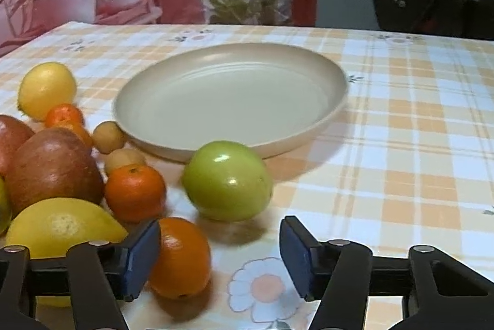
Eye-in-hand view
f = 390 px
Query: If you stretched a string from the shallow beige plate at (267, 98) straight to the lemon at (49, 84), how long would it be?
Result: 204 millimeters
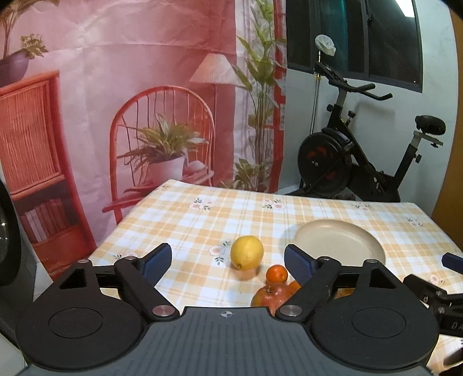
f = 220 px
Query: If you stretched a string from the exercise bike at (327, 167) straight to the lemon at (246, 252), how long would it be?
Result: 1302 millimeters
